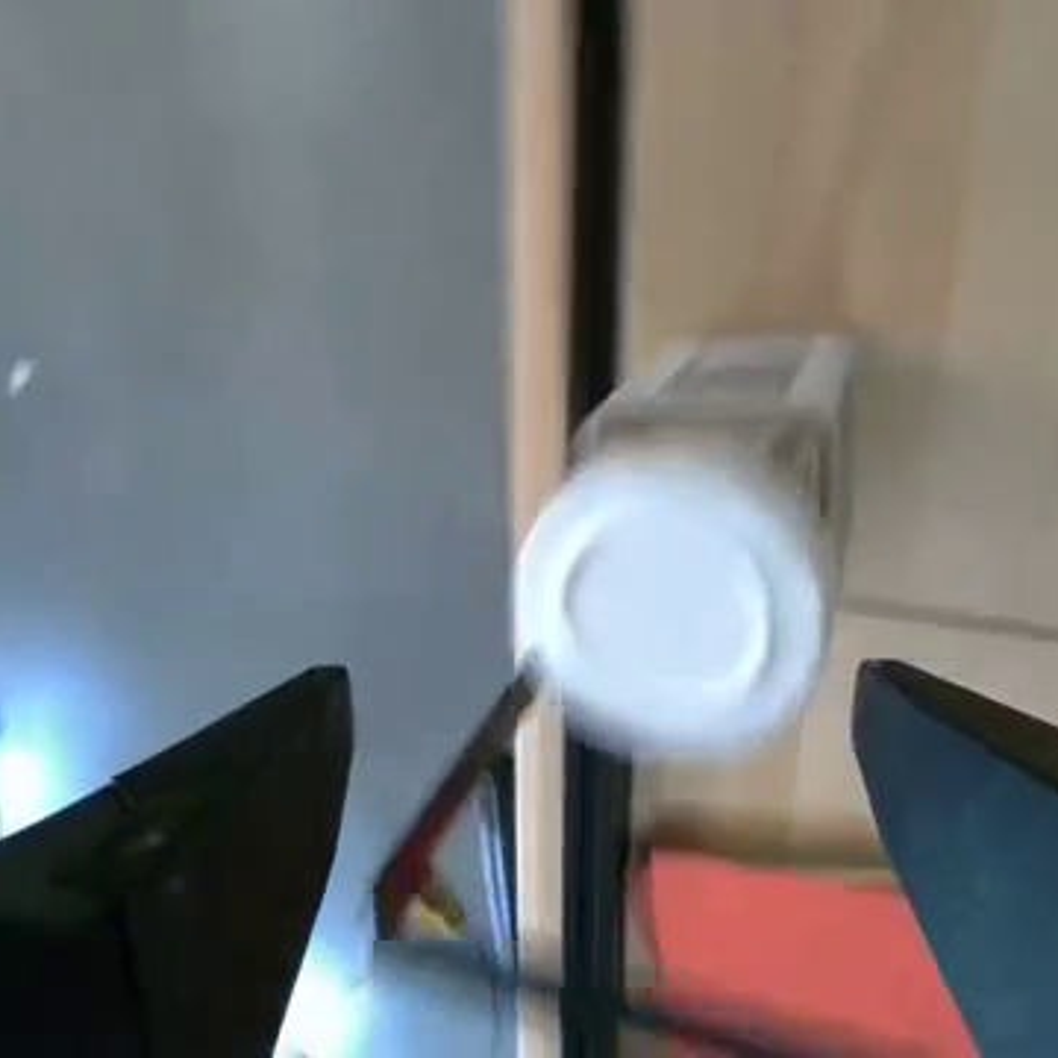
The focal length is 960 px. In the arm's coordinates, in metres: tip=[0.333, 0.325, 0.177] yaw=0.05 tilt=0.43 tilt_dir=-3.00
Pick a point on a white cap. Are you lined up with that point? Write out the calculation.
White cap: at (674, 574)
Going straight down, the gripper lands at: (661, 627)
Gap right in the picture ≈ 0.000 m
Gap up in the picture ≈ 0.008 m
Picture right, in the arm's axes = (cos(yaw), sin(yaw)) = (cos(0.05), sin(0.05)) = (0.999, 0.050)
Picture up, in the arm's axes = (-sin(yaw), cos(yaw)) = (-0.050, 0.999)
Move = gap right × picture right + gap up × picture up = 0.000 × (0.999, 0.050) + 0.008 × (-0.050, 0.999) = (0.000, 0.008) m
Goal = tip + move = (0.333, 0.325) + (0.000, 0.008) = (0.333, 0.333) m
Length of the move = √(0.000² + 0.008²) = 0.008 m
Lined up (within 0.02 m)? 0.008 < 0.02, so yes
